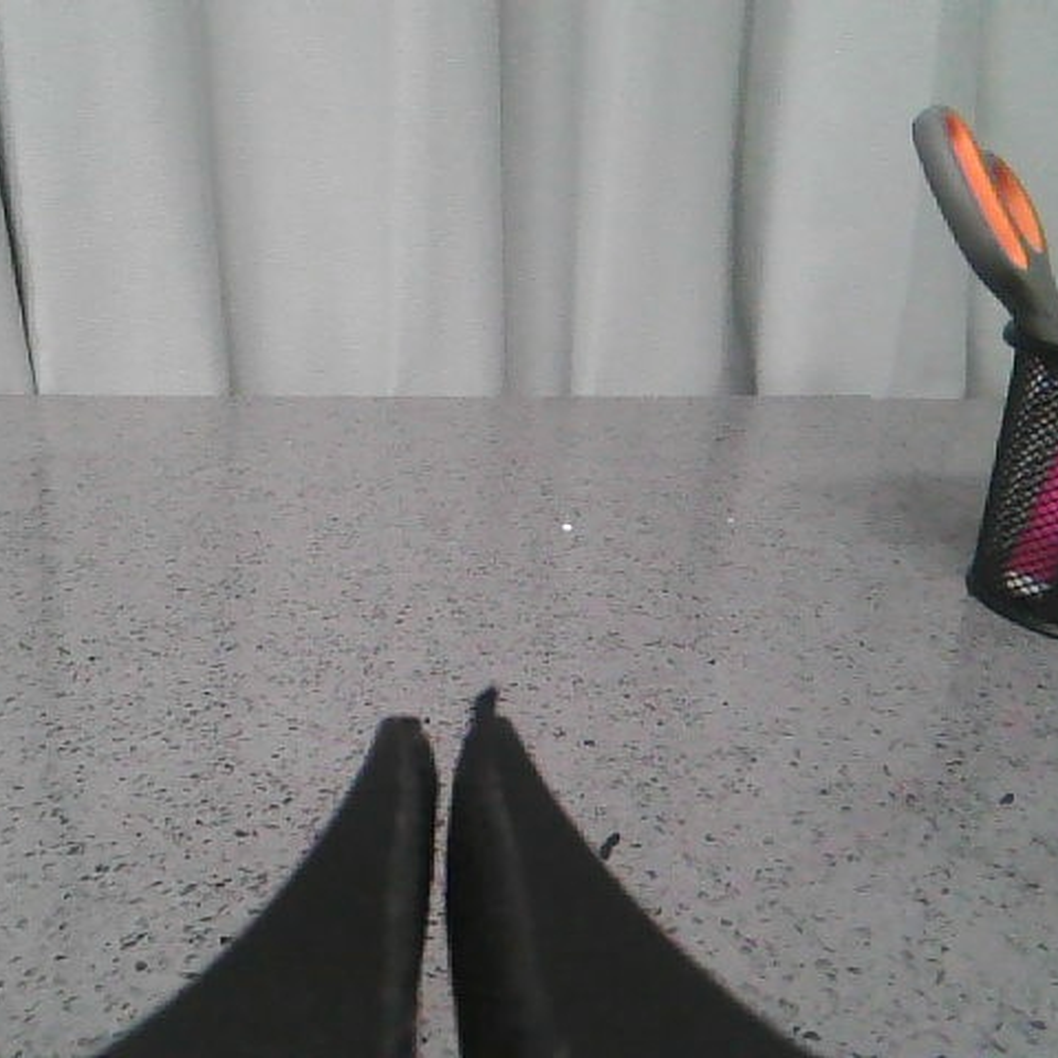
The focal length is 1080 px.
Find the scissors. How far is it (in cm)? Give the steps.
Position in the image: (984, 199)
Opposite edges: (937, 107), (1054, 342)
Span in pixels = √((1054 - 937)² + (342 - 107)²) = 263 px
True span ≈ 9.0 cm
Distance = focal length × true span / span in pixels = 1080 × 9.0 / 263 = 37.0 cm
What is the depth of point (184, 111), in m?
0.562
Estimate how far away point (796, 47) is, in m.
0.592
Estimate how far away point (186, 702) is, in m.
0.316
